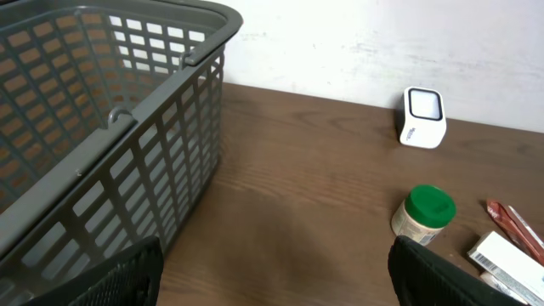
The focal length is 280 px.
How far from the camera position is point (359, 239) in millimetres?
445

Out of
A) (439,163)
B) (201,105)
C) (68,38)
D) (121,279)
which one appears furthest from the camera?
(439,163)

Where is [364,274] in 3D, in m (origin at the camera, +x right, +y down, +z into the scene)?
(0.132, 0.179, 0.404)

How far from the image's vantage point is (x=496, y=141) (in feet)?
2.124

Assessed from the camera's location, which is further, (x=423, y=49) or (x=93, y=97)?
(x=423, y=49)

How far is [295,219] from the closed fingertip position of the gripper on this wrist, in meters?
0.378

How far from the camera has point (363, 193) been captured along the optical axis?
0.514 m

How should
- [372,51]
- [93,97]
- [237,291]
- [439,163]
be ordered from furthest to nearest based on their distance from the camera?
[372,51] > [439,163] > [93,97] > [237,291]

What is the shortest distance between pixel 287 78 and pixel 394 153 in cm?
32.5

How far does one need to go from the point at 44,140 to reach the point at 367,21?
63.8cm

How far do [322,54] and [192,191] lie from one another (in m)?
0.460

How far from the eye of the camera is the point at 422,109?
60.0 cm

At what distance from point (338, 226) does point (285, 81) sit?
0.422 m

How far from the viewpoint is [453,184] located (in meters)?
0.542

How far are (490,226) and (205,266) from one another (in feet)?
1.597

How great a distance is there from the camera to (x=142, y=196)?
26.1 centimetres

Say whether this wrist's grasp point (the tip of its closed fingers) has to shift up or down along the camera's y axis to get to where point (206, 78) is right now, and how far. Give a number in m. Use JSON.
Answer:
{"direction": "up", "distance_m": 0.124}

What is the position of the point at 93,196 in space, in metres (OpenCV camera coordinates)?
(-0.130, 0.031, 0.197)

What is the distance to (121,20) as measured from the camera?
1.377ft

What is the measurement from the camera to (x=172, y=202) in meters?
0.339

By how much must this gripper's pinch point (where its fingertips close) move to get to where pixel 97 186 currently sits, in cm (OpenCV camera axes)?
(-12.6, -1.0, 10.2)

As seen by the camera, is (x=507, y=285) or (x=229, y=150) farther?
(x=229, y=150)

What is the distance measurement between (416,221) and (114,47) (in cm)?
54.7

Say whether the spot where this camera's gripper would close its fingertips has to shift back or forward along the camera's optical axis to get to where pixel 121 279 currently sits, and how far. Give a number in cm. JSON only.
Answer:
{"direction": "back", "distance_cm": 2.1}

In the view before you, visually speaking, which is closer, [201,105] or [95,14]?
[201,105]

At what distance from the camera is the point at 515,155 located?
617mm

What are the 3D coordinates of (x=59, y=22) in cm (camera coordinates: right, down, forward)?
(-31.9, -19.4, 40.6)
